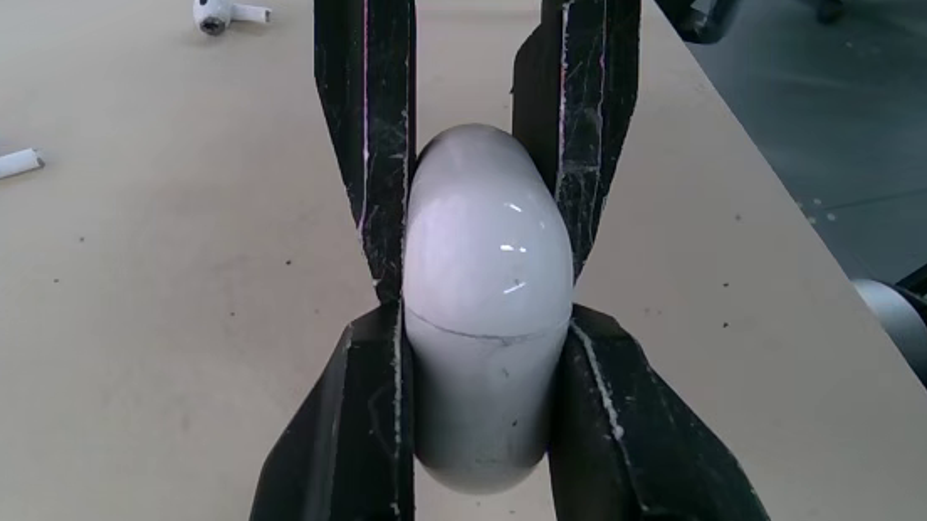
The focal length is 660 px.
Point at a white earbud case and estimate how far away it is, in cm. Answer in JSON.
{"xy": [486, 279], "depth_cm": 7.1}
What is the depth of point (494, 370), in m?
0.073
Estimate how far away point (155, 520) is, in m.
0.138
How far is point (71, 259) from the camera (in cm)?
18.3
